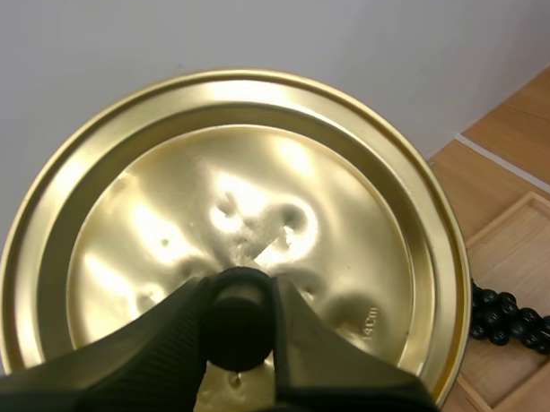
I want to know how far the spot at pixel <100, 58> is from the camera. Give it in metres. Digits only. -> 0.230
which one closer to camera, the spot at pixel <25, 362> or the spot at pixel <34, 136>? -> spot at pixel <25, 362>
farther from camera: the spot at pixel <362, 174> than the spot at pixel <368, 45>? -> Nope.
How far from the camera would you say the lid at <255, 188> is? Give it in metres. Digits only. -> 0.142
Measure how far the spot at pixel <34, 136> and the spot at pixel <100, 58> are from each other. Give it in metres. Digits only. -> 0.071
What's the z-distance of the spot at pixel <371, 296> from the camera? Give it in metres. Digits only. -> 0.141
